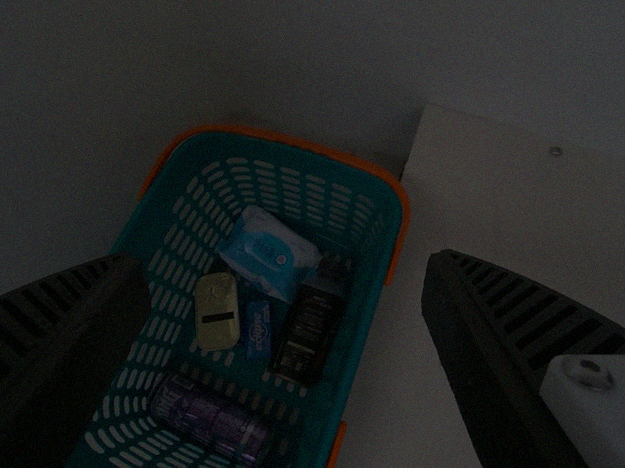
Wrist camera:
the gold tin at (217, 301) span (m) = 0.102
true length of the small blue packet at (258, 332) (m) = 0.077
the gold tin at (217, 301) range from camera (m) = 0.506
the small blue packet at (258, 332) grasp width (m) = 0.033
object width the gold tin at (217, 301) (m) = 0.058
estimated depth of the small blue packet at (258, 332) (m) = 0.512
